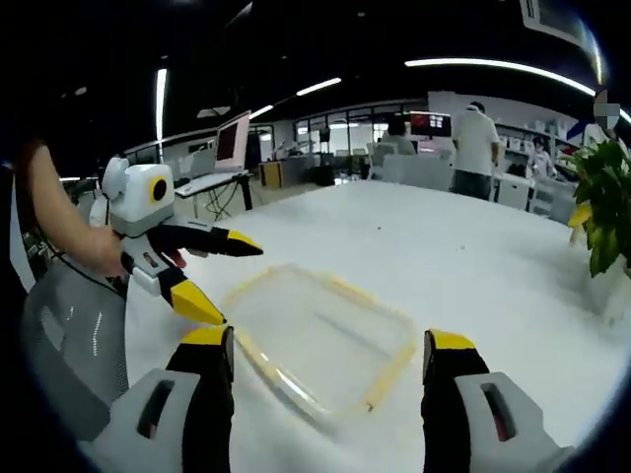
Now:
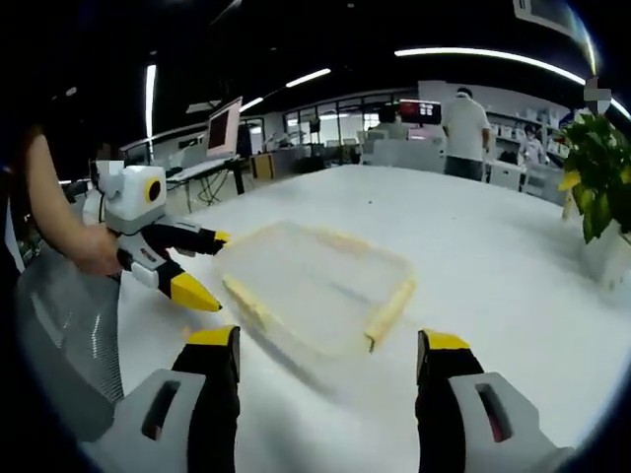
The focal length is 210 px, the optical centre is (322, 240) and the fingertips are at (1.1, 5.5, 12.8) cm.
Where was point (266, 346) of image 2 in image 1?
[273, 389]
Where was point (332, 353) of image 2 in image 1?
[336, 412]
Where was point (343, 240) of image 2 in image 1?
[349, 291]
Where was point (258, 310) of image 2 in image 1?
[268, 370]
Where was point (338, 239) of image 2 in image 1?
[344, 289]
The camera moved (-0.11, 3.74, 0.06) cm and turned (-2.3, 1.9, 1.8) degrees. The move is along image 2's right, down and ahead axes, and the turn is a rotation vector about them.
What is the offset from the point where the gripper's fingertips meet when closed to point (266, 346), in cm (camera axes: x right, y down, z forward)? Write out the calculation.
In image 1: (273, 389)
Lens distortion: too large to triangulate
Depth by eye ≈ 17.6 cm
Right of the camera ≈ -5.3 cm
Down from the camera ≈ 10.1 cm
From the fingertips = (right, down, depth) - fingertips = (-5.3, 10.1, 17.6) - (1.1, 5.5, 12.8) = (-6.4, 4.6, 4.8) cm
Between the fingers? no
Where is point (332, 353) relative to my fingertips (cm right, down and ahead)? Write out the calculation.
In image 1: (336, 412)
Lens distortion: too large to triangulate
Depth by eye ≈ 16.5 cm
Right of the camera ≈ 0.9 cm
Down from the camera ≈ 9.9 cm
From the fingertips = (right, down, depth) - fingertips = (0.9, 9.9, 16.5) - (1.1, 5.5, 12.8) = (-0.2, 4.4, 3.7) cm
Between the fingers? no
